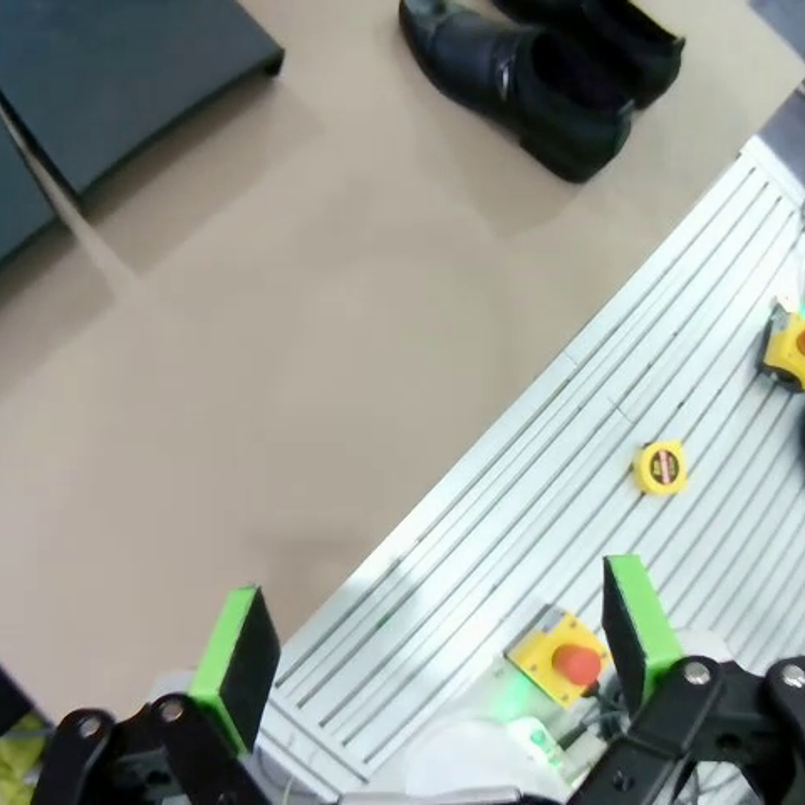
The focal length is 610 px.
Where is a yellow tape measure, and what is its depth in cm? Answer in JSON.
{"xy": [661, 468], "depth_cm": 64.8}
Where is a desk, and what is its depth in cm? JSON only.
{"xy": [277, 386], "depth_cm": 46.6}
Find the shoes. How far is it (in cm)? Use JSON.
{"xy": [535, 86], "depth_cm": 47.6}
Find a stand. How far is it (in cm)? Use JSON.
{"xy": [76, 101], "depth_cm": 39.0}
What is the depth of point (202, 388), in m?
0.454
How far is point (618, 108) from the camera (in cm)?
48.0
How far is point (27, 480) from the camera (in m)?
0.414
